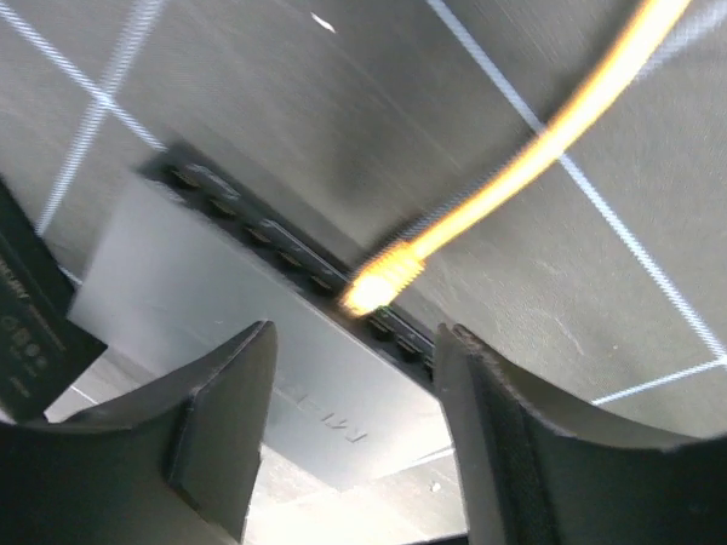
40 centimetres: is the switch located at (219, 300) farther than that from the camera? Answer in JSON. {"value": false}
How far is the plug located at (382, 282) to the switch located at (219, 300)? (in cm) Answer in JSON. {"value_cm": 6.3}
Is the plug located at (382, 282) further back in the scene than the spot at (51, 217)? Answer in JSON. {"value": false}
Would you say the spot at (664, 284) or the spot at (0, 268) is farther from the camera? Answer in JSON. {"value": "spot at (0, 268)"}
what depth is the spot at (190, 282) at
(in cm) Answer in JSON. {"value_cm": 17.8}
Guess how far the spot at (496, 260) is from the lens. (in cm) Answer in JSON. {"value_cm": 16.8}
What's the z-distance of the spot at (645, 29) from the camera? (in cm) Answer in JSON. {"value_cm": 11.2}
